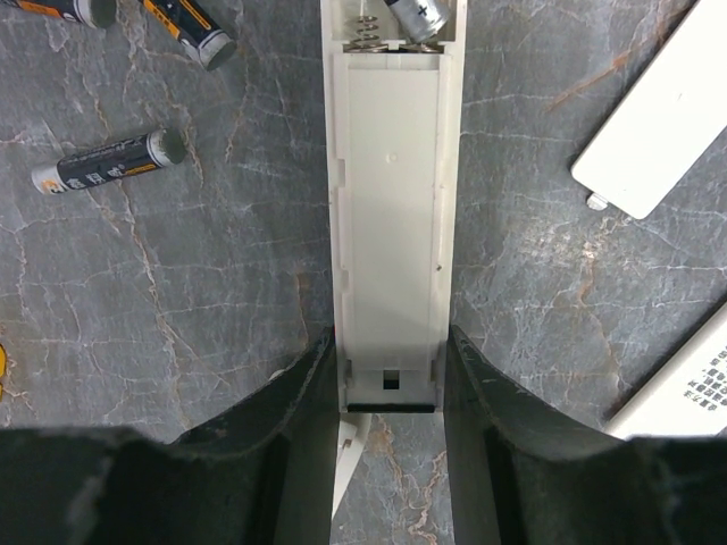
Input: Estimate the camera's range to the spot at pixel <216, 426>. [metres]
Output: 0.079 metres
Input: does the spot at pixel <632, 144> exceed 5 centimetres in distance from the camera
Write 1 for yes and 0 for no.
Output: 1
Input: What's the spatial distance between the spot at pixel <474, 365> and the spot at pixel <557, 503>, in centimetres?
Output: 5.7 centimetres
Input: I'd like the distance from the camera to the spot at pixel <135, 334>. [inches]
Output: 6.7 inches
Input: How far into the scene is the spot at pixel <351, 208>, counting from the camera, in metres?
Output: 0.112 metres
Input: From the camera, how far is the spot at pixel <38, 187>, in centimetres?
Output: 14.2 centimetres
